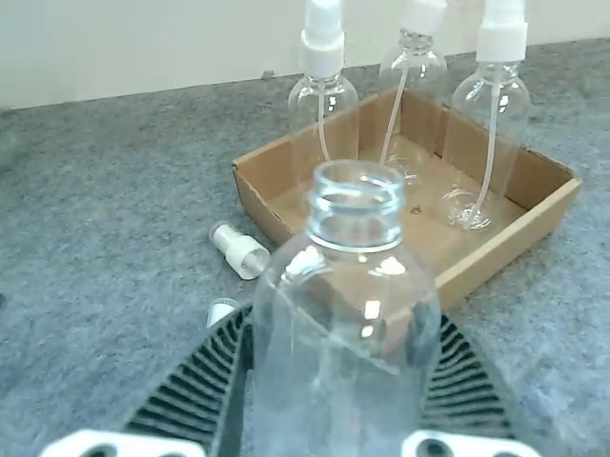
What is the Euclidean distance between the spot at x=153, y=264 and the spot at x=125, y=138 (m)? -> Around 0.158 meters.
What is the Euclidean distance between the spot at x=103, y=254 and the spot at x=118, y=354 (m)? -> Around 0.081 meters.
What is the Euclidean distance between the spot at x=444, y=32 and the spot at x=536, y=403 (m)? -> Around 0.351 meters.
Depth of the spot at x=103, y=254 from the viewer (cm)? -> I'd say 28.7 centimeters.
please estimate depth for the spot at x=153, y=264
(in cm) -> I'd estimate 27.8 centimeters.
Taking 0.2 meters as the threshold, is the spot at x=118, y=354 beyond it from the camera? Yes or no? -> Yes.
